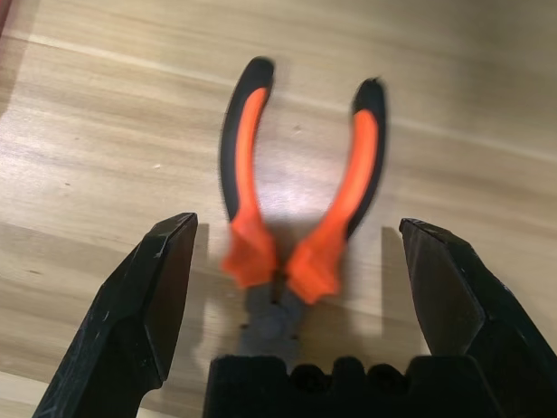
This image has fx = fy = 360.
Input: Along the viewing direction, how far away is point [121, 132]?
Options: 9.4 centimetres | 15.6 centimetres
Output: 15.6 centimetres
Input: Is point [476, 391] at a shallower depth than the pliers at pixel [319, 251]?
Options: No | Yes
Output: Yes
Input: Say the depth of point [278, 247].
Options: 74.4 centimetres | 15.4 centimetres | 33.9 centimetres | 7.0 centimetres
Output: 15.4 centimetres
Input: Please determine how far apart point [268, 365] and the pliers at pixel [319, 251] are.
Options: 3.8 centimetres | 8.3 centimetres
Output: 8.3 centimetres
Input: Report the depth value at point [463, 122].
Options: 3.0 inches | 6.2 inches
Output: 6.2 inches
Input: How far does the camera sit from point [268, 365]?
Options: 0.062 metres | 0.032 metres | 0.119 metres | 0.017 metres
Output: 0.062 metres
